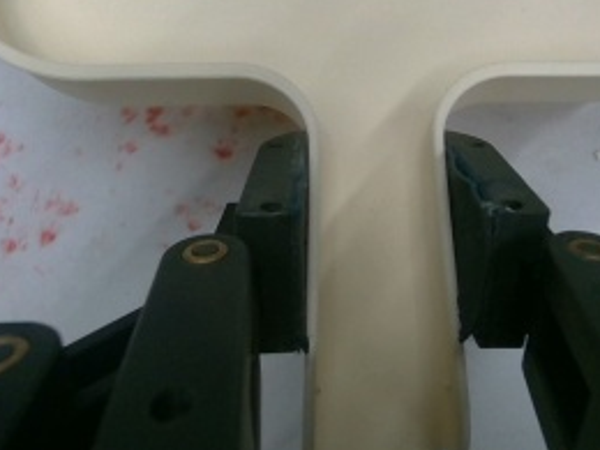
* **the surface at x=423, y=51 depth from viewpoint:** 10.6 cm
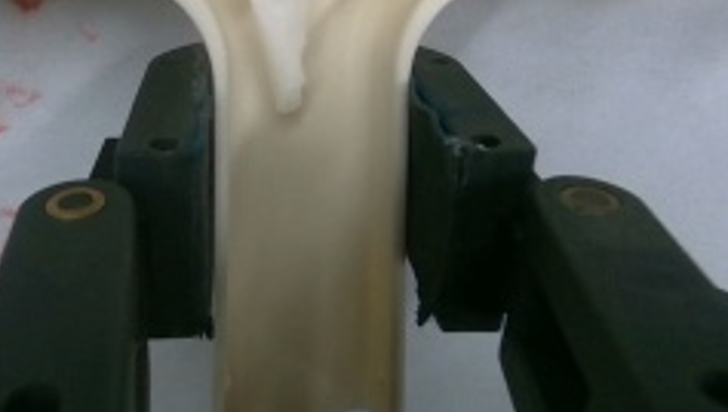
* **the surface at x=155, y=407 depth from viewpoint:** 11.9 cm
